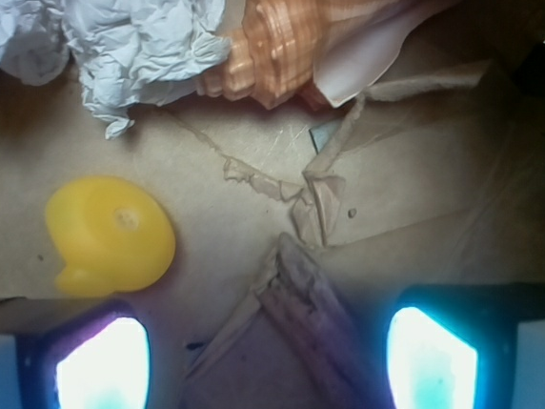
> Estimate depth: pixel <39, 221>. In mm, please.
Approx. 92 mm
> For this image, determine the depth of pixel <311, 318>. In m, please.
Approx. 0.082 m
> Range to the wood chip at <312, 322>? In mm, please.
Approx. 82 mm
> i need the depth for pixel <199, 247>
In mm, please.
Approx. 99 mm
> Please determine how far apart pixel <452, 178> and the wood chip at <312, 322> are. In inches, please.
Approx. 2.5 in
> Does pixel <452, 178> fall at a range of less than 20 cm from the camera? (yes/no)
Yes
